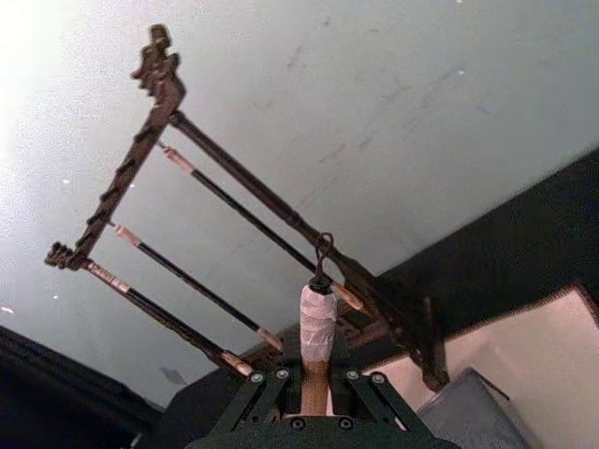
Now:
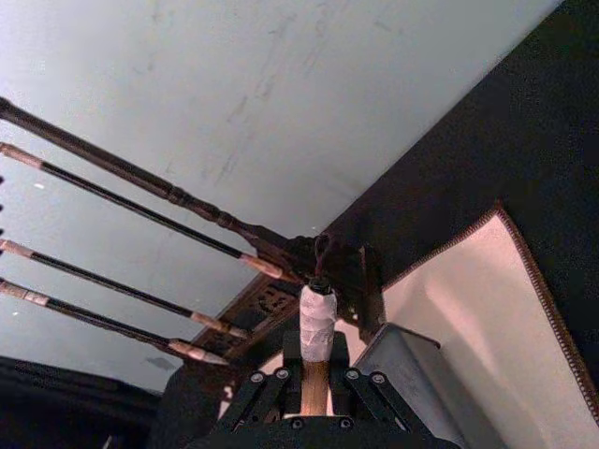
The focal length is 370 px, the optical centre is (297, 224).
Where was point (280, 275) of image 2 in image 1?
[360, 307]
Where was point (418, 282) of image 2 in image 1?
[486, 339]
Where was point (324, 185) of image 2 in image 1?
[390, 235]
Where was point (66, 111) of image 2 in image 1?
hidden
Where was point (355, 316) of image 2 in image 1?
[420, 358]
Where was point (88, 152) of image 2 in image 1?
[234, 168]
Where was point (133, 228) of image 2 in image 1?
[199, 239]
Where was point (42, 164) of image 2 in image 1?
[194, 170]
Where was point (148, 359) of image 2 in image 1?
[162, 369]
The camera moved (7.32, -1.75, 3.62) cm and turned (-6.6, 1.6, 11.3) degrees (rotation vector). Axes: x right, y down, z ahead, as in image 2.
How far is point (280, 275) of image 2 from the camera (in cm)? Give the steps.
Match in image 1: (360, 307)
Lens distortion: small
With the camera's turn undone = (360, 307) rotated by (6.6, -1.6, -11.3) degrees = (359, 251)
Shift in x = 359 - 280 = 79 px
Pixels from centre = 359 - 297 = 62 px
Depth = (focal length * move right - pixels from centre * move ahead) / shift = (370 * 7.32 - 62 * 3.62) / 79 = (2708.4 - 224.44) / 79 = 2483.96 / 79 = 31.4 cm
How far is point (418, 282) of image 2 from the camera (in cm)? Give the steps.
Match in image 1: (486, 339)
Lens distortion: small
With the camera's turn undone = (486, 339) rotated by (6.6, -1.6, -11.3) degrees = (483, 256)
Shift in x = 483 - 418 = 65 px
Pixels from centre = 483 - 297 = 186 px
Depth = (focal length * move right - pixels from centre * move ahead) / shift = (370 * 7.32 - 186 * 3.62) / 65 = (2708.4 - 673.32) / 65 = 2035.08 / 65 = 31.3 cm
